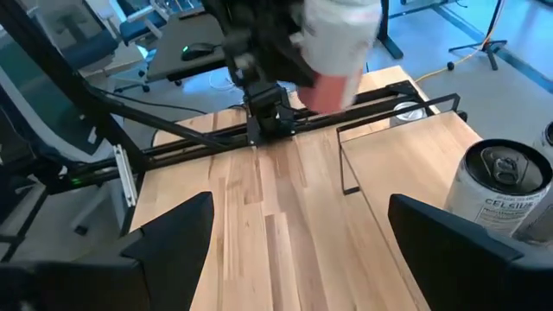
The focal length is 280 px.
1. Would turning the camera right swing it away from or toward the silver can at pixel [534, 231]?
toward
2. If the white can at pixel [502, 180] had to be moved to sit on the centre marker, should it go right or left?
left
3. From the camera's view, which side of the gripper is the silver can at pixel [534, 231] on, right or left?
right
